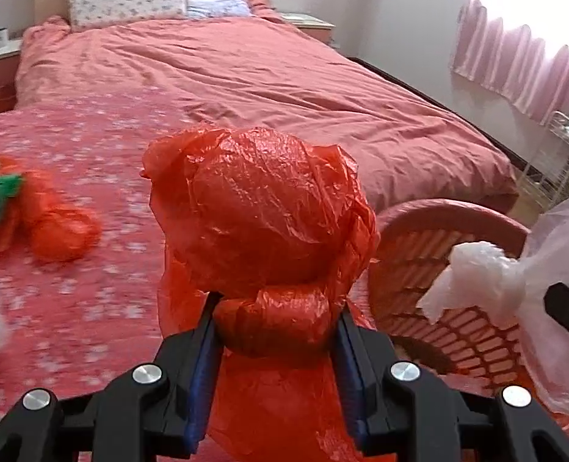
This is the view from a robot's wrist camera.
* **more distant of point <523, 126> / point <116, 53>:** point <523, 126>
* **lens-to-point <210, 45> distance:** 1.5 m
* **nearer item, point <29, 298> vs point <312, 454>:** point <312, 454>
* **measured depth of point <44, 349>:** 0.2 m
